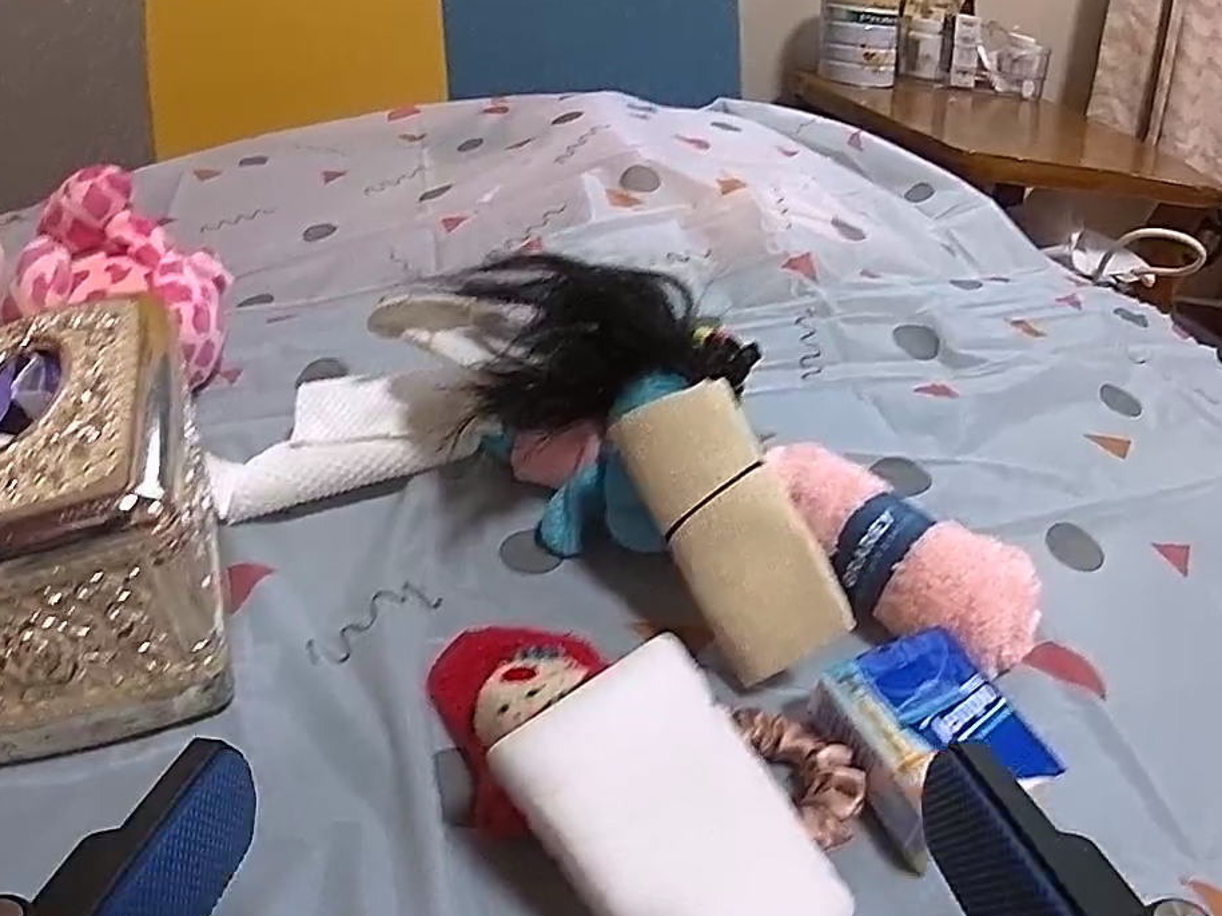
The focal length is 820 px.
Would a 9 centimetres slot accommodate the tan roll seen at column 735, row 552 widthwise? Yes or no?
yes
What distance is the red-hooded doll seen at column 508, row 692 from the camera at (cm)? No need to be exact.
24
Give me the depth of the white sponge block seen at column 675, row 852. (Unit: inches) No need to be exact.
7
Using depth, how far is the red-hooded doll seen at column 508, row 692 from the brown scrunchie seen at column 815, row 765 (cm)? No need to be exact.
10
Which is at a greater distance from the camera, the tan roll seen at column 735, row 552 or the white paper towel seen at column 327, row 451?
white paper towel
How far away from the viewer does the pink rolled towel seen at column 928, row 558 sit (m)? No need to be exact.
0.28
